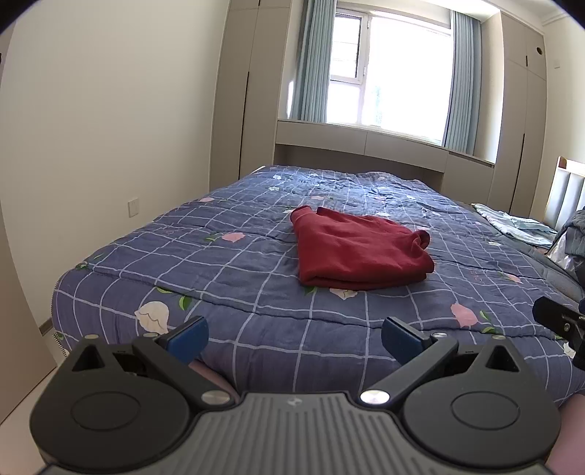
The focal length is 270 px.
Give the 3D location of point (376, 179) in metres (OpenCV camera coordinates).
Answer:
(0.440, -0.403, 1.399)

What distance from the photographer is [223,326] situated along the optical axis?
0.277 metres

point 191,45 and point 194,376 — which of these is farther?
point 191,45

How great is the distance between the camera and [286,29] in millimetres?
1589

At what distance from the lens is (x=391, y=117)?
2.228 m

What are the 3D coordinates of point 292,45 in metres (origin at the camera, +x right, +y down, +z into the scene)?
(-0.029, -1.777, 1.822)

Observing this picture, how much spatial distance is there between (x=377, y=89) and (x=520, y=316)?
2541 mm

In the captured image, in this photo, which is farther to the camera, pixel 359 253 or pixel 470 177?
pixel 470 177

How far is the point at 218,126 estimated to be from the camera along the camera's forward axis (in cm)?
199.2

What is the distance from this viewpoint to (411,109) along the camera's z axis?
215.5 cm

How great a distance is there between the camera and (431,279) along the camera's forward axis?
393 millimetres

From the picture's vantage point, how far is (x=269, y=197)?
0.801 m

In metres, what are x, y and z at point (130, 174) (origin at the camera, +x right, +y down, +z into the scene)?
(-0.893, -0.426, 1.220)

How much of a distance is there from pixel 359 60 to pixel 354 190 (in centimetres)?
196.4

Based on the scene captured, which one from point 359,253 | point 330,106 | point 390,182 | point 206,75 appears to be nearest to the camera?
point 359,253

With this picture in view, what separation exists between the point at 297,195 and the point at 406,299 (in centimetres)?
61.1

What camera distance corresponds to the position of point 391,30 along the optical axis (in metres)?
1.906

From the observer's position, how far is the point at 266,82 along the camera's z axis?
1.799 metres

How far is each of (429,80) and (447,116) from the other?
41.5cm

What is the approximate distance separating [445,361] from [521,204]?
2.636 m

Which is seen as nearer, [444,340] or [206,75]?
[444,340]

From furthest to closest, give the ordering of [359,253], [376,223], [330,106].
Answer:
[330,106] → [376,223] → [359,253]

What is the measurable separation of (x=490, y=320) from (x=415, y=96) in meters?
2.569
